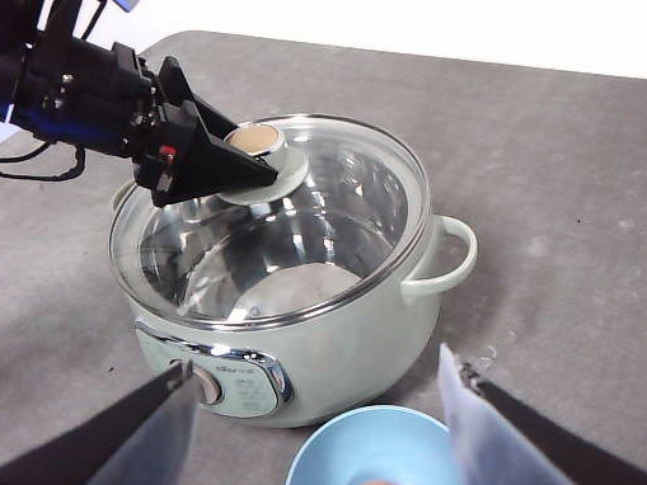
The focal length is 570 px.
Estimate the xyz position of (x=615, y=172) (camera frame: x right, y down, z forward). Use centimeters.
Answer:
(30.5, -7.3, 60.4)

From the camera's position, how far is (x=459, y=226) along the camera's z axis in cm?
40.3

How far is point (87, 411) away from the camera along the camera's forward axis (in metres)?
0.482

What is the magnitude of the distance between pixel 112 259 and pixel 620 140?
1.788 feet

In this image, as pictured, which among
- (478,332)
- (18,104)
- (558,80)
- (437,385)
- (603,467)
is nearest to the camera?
(603,467)

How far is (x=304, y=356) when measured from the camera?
1.192 feet

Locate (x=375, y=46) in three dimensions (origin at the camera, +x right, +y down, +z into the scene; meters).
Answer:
(0.081, -0.304, 0.900)

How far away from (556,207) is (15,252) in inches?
23.40

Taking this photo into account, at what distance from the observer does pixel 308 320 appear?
349 millimetres

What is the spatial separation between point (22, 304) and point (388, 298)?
0.419 metres

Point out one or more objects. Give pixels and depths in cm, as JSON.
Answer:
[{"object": "plate", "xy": [327, 467], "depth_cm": 37.9}]

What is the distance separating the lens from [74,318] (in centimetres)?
56.9

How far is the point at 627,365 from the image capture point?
1.438ft

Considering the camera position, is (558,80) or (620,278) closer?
(620,278)

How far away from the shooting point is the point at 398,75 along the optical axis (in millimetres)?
833

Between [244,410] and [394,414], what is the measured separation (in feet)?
0.335

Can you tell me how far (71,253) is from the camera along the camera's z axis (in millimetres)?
645
